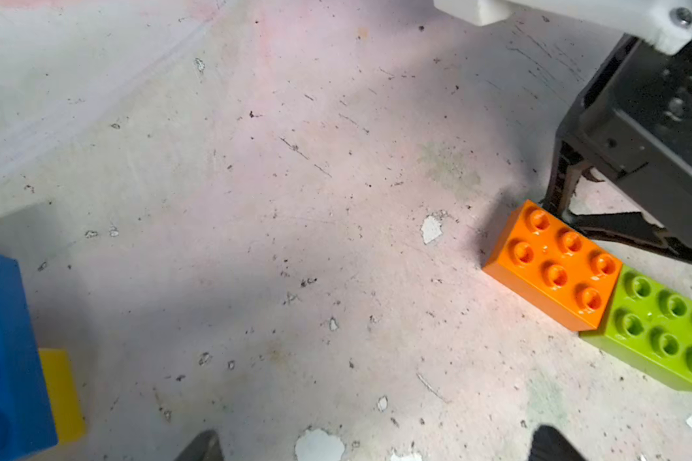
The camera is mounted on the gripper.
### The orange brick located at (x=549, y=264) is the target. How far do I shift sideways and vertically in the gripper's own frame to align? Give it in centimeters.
7.1cm right and 2.2cm down

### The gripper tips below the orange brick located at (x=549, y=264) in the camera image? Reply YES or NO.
YES

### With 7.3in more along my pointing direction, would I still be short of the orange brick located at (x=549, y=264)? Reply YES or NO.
NO

